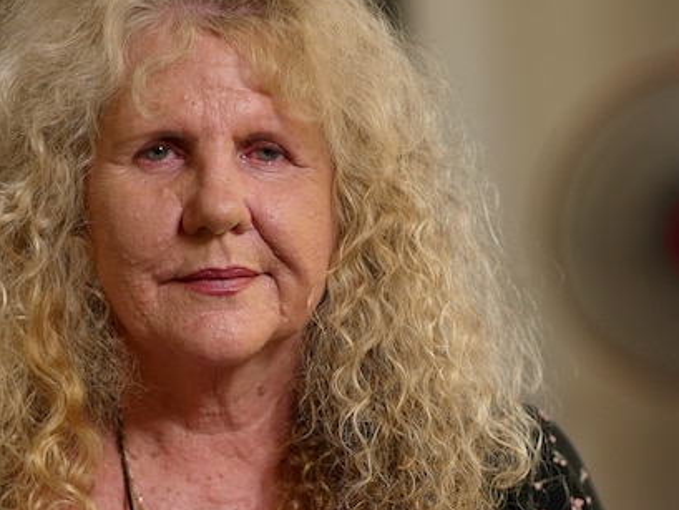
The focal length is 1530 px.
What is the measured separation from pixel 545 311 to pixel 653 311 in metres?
0.85

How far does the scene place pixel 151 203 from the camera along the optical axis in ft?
4.60

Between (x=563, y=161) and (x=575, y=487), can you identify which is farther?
(x=563, y=161)

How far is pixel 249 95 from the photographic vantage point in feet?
4.63

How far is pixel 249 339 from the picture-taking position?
4.61ft

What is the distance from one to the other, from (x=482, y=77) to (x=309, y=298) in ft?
8.04

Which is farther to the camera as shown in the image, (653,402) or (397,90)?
(653,402)

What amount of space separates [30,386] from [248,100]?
370 millimetres

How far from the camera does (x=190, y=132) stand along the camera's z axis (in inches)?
55.1

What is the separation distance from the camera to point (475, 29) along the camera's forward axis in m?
3.82

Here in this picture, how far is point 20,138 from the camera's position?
1.51m

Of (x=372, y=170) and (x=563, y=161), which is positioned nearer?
(x=372, y=170)

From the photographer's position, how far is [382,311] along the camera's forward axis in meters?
1.54

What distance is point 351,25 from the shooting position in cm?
152

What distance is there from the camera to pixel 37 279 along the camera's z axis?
1511 mm

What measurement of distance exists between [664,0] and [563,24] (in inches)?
10.2

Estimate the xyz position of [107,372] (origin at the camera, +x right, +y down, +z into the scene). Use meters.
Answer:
(-0.23, 0.12, 1.54)

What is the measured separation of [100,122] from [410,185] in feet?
1.04

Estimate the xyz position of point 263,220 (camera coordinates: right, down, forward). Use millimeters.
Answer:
(-71, -32, 1413)

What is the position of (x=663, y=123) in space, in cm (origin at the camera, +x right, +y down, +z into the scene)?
(62, -25, 294)

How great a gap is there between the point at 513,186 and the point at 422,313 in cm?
231
